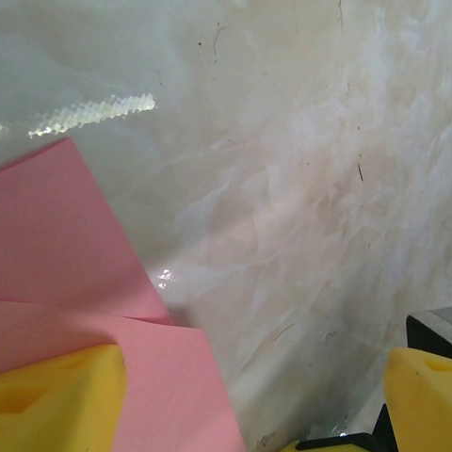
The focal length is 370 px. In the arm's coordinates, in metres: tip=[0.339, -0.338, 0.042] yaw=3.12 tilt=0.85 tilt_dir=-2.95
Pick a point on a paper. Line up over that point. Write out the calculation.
Paper: at (60, 264)
Where the gripper would land: (191, 327)
Error right in the image ≈ -0.034 m
Error up in the image ≈ 0.030 m
Image right, in the arm's axes = (cos(yaw), sin(yaw)) = (cos(3.12), sin(3.12)) = (-1.000, 0.022)
Image up, in the arm's axes = (-sin(yaw), cos(yaw)) = (-0.022, -1.000)
Move = error right × image right + error up × image up = -0.034 × (-1.000, 0.022) + 0.030 × (-0.022, -1.000) = (0.033, -0.031) m
Target = tip + move = (0.339, -0.338) + (0.033, -0.031) = (0.372, -0.369) m
Distance to move = √(0.033² + (-0.031)²) = 0.045 m
Lined up to begin with (within 0.02 m)? 0.045 ≥ 0.02, so no
